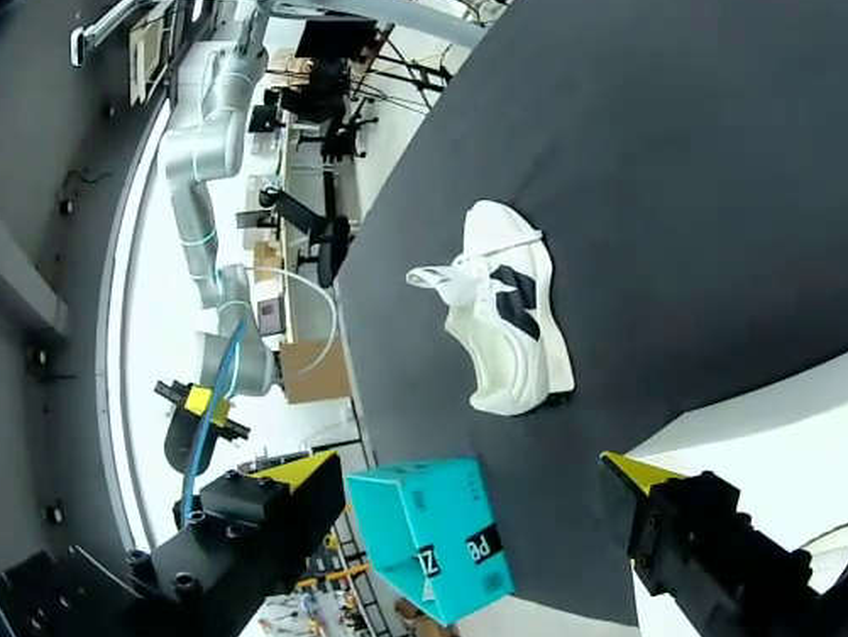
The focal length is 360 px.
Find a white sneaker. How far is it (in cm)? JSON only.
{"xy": [495, 288], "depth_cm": 42.0}
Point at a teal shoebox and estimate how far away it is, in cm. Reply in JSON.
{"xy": [424, 514], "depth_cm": 51.7}
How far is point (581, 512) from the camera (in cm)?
41.9
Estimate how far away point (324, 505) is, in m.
0.087
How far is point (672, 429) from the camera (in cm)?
25.7
